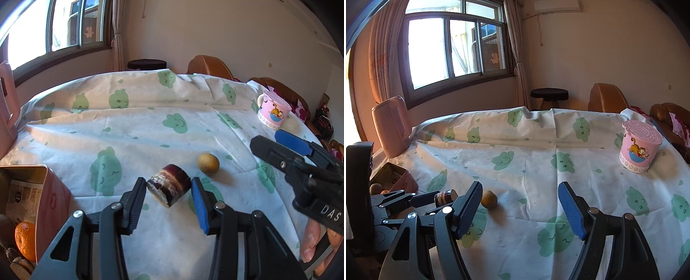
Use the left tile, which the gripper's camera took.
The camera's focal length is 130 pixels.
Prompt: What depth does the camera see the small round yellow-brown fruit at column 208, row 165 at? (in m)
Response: 0.154

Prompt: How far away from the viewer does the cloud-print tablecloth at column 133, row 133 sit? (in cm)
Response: 20.7

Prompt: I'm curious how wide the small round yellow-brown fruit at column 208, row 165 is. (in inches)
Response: 1.2

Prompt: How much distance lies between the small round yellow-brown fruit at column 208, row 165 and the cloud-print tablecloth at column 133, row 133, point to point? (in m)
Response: 0.126

